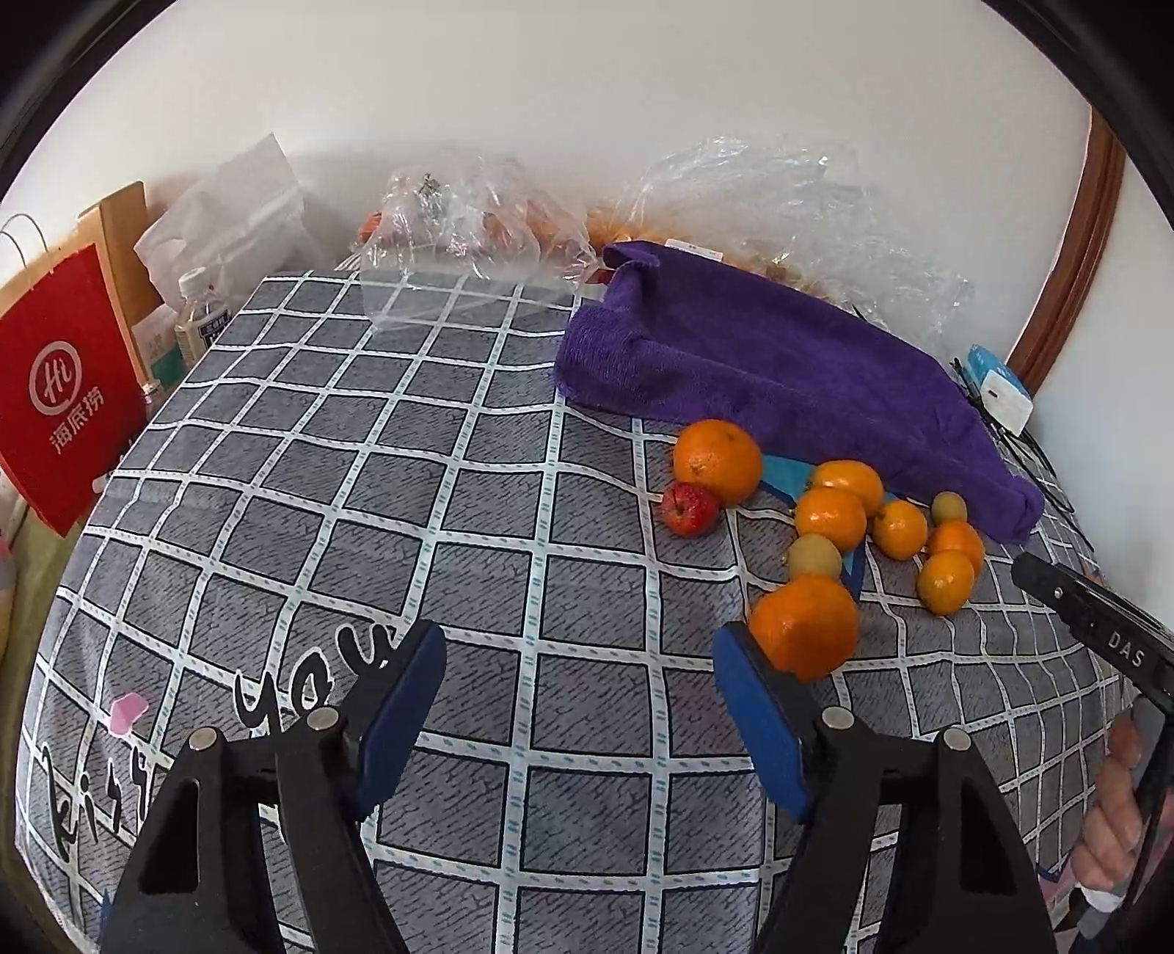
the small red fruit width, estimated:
2.6 cm
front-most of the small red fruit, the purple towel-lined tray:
the small red fruit
